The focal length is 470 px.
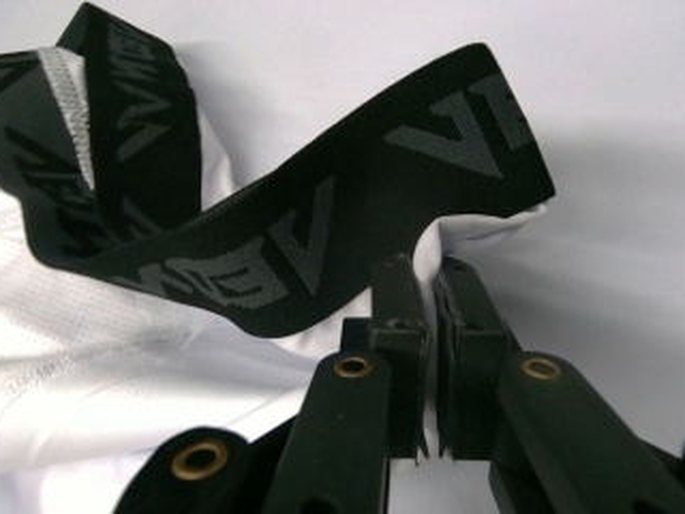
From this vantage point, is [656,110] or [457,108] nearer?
[457,108]

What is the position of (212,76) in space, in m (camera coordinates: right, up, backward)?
(-0.063, 0.089, -0.233)

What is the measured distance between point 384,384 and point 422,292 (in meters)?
0.033

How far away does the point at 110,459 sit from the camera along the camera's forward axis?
174 mm

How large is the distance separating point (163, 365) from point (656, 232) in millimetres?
167

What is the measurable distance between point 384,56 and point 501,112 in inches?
4.50

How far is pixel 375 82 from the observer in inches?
7.22

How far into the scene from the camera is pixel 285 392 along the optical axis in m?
0.145

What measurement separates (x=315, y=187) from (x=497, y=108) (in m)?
0.038

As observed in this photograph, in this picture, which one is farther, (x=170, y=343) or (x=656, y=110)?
(x=170, y=343)

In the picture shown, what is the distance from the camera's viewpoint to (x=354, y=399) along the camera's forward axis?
2.47 inches

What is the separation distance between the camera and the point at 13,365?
0.664 ft

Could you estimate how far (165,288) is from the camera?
0.138 m

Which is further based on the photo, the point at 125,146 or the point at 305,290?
the point at 125,146

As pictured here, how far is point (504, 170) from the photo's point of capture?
0.092m

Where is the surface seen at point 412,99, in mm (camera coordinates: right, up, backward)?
(13, 29, -85)

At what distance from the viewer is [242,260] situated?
0.112m

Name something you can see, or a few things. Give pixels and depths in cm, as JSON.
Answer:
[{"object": "waistband", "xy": [328, 225], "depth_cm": 10.4}]
